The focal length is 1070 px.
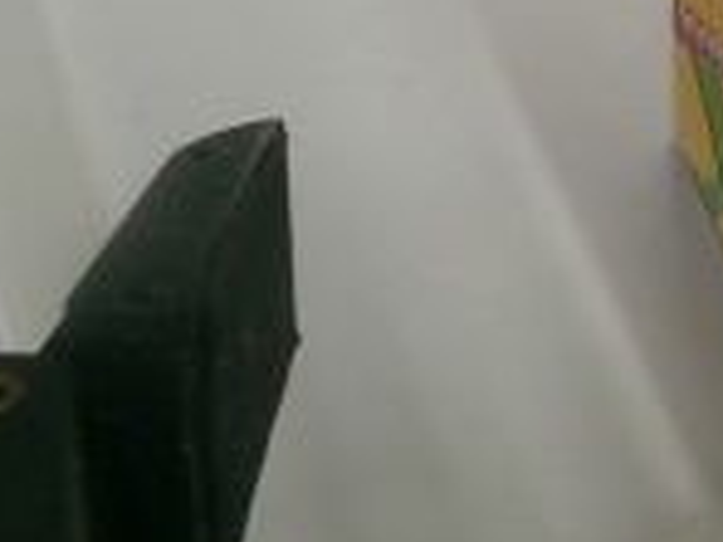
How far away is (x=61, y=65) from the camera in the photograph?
0.861 feet

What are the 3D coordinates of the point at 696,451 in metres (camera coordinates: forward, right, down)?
(0.198, 0.063, 0.034)

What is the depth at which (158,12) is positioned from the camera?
260 mm

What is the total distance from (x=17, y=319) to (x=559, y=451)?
11.0cm

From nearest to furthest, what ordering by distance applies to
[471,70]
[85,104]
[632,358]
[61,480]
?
[61,480], [632,358], [471,70], [85,104]

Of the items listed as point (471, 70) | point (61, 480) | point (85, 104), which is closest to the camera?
point (61, 480)

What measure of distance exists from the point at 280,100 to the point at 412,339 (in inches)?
2.56

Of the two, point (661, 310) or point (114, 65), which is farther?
point (114, 65)

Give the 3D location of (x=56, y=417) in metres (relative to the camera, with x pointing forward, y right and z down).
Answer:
(0.070, -0.019, 0.009)

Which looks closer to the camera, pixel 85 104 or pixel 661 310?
pixel 661 310

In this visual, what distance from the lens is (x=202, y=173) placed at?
9.4 centimetres

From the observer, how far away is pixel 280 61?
0.247 metres

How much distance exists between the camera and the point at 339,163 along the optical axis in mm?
236

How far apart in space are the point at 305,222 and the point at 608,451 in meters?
0.081

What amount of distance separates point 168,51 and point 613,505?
145 millimetres

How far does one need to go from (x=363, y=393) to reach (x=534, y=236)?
0.155ft

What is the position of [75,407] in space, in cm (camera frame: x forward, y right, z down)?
(7.3, -1.8, 0.9)

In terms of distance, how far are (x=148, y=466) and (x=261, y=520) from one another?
0.488 ft

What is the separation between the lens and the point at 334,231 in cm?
23.2

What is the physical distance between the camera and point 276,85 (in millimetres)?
246

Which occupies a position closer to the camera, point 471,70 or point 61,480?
point 61,480

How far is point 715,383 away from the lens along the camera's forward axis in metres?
0.200

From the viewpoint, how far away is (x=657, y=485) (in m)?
0.199
